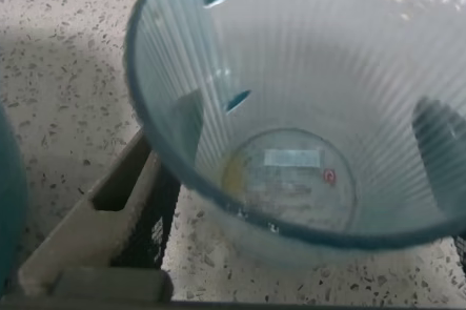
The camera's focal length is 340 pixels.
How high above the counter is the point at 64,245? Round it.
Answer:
8 cm
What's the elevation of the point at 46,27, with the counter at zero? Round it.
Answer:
0 cm
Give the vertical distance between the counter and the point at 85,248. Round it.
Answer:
8 cm
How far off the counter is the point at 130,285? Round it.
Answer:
9 cm
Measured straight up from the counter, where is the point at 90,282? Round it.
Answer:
9 cm
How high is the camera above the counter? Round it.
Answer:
16 cm
